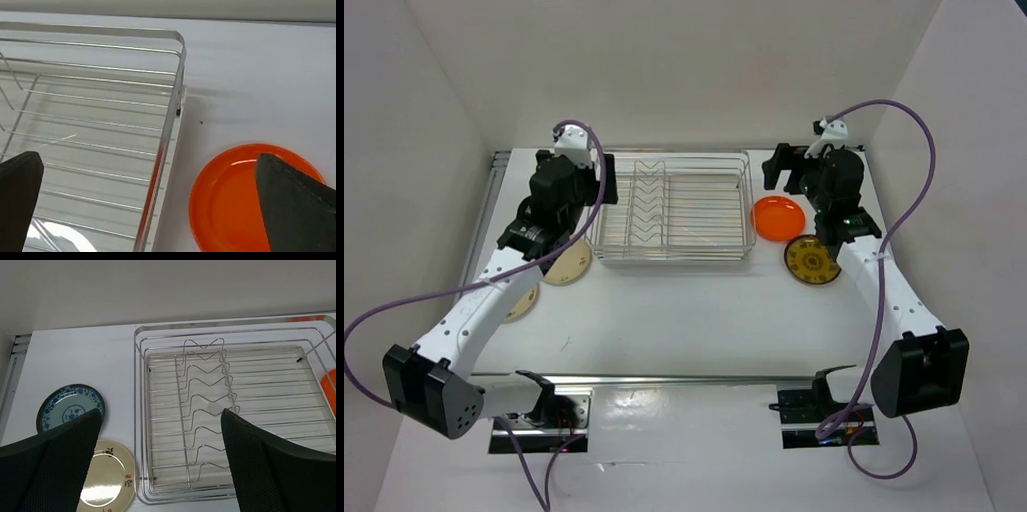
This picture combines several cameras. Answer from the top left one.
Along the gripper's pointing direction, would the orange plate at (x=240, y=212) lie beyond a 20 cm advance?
No.
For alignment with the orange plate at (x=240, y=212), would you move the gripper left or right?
right
